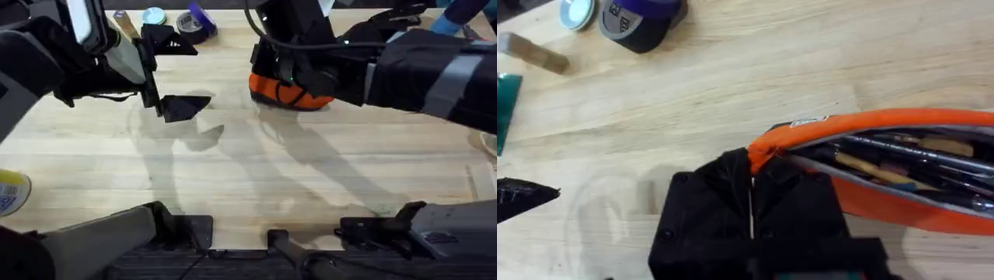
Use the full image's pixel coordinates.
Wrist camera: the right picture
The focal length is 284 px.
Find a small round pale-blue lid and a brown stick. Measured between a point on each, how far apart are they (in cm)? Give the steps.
Small round pale-blue lid: pixel (578, 11), depth ≈ 50.3 cm
Brown stick: pixel (532, 52), depth ≈ 46.2 cm
Offset in the image plane ≈ 9.9 cm
Depth offset = 50.3 - 46.2 = 4.1 cm
Distance = √(offset in the image plane² + depth offset²) = √(9.9² + 4.1²) = 10.7 cm
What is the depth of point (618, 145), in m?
0.43
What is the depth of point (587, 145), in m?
0.46
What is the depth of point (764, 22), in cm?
36.6
